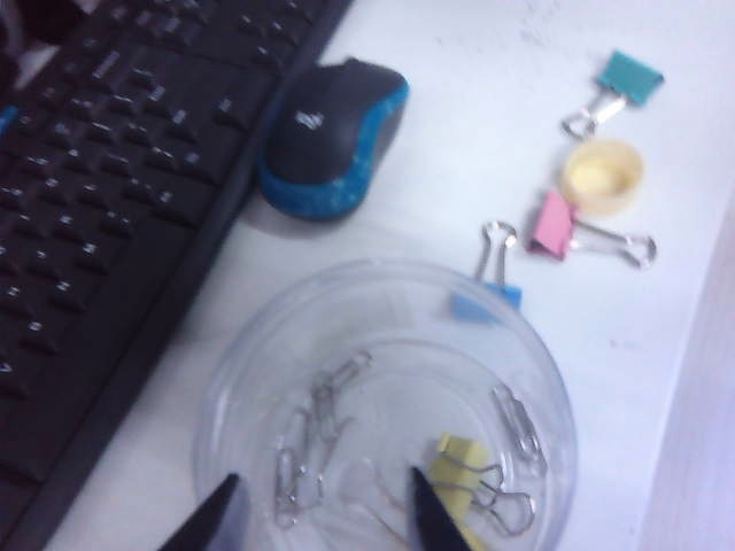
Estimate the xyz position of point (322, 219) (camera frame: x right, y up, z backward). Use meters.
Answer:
(-0.025, 0.026, -0.238)

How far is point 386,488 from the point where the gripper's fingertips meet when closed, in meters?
0.101

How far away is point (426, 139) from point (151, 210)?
0.444 ft

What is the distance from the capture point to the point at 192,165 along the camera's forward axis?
0.808 ft

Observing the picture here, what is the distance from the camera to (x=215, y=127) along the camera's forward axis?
256mm

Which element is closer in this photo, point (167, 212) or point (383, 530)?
point (383, 530)

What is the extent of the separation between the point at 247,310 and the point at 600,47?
222mm

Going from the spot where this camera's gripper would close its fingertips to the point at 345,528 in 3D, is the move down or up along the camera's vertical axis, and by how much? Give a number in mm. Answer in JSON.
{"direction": "down", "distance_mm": 50}

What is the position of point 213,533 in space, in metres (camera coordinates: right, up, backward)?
(-0.025, -0.039, -0.079)

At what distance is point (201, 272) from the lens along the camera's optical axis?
0.234 m

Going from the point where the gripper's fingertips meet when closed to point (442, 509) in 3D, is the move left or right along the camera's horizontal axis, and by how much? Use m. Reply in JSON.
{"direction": "right", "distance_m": 0.020}

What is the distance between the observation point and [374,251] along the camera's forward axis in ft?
0.772

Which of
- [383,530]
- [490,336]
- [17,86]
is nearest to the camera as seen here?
[383,530]

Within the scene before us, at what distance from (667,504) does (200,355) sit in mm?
209

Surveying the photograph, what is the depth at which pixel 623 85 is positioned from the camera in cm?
25.0

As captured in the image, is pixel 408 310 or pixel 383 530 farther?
pixel 408 310

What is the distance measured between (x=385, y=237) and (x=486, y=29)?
14.3cm

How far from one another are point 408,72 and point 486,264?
0.127 m

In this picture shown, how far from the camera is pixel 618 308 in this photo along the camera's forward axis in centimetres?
20.6

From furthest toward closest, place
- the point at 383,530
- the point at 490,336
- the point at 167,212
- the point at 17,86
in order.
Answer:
the point at 17,86 > the point at 167,212 > the point at 490,336 > the point at 383,530

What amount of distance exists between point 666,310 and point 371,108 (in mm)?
149

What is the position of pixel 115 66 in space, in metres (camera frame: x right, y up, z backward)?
(-0.140, 0.113, -0.280)

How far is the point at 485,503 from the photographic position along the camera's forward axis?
180 millimetres

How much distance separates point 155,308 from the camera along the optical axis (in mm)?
220

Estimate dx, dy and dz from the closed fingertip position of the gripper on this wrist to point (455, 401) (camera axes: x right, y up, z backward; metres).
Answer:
(0.039, -0.009, -0.103)

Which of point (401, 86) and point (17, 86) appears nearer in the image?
point (401, 86)

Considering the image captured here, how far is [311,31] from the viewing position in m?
0.288
